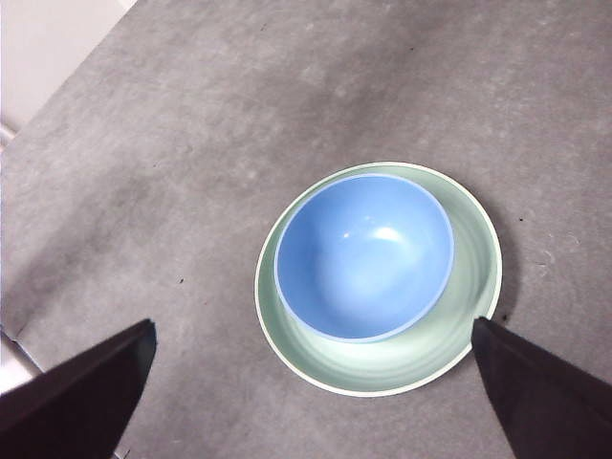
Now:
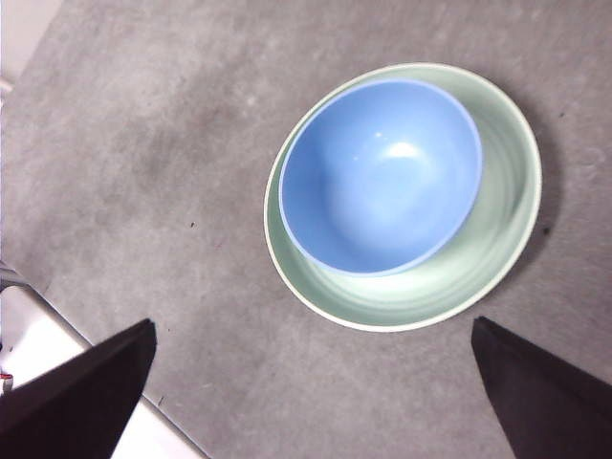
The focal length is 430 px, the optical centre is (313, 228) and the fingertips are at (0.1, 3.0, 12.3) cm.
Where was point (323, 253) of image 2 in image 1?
[309, 317]
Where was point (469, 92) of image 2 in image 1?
[445, 192]
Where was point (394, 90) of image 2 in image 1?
[383, 183]
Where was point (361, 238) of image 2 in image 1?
[343, 306]
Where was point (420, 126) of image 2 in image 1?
[403, 215]
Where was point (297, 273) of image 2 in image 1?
[281, 334]
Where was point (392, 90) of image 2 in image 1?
[382, 183]
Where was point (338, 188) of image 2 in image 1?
[328, 259]
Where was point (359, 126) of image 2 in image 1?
[351, 208]
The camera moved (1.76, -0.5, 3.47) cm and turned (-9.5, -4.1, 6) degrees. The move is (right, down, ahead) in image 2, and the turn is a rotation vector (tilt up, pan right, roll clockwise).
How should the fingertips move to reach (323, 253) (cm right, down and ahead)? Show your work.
Match in image 1: (309, 317)
Lens distortion: small
With the camera's turn undone = (309, 317) rotated by (9.5, 4.1, -6) degrees = (345, 243)
Parallax in x = 345 − 323 = 22 px
Pixels from centre = 345 − 313 = 32 px
Depth = (focal length × move right − pixels from centre × move ahead) ÷ parallax = (430 × 1.76 − 32 × 3.47) ÷ 22 = (756.8 − 111.04) ÷ 22 = 645.76 ÷ 22 = 29.4 cm
Right of the camera = (x − centre x) × depth ÷ focal length = (323 − 313) × 29.4 ÷ 430 = 0.7 cm
Down from the camera = (y − centre y) × depth ÷ focal length = (253 − 228) × 29.4 ÷ 430 = 1.7 cm
From the fingertips = (right, down, depth) − fingertips = (0.7, 1.7, 29.4) − (0.1, 3.0, 12.3) = (0.6, -1.3, 17.1) cm
Between the fingers? no
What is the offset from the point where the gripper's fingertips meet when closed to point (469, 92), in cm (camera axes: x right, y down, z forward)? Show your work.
Match in image 1: (445, 192)
Lens distortion: small
With the camera's turn undone = (445, 192) rotated by (9.5, 4.1, -6) degrees = (476, 100)
Parallax in y = 100 − 92 = 8 px, too small to triangulate
Depth by eye ≈ 30.9 cm
Right of the camera = (x − centre x) × depth ÷ focal length = (469 − 313) × 30.9 ÷ 430 = 11.2 cm
Down from the camera = (y − centre y) × depth ÷ focal length = (92 − 228) × 30.9 ÷ 430 = -9.8 cm
From the fingertips = (right, down, depth) − fingertips = (11.2, -9.8, 30.9) − (0.1, 3.0, 12.3) = (11.1, -12.8, 18.6) cm
Between the fingers? no
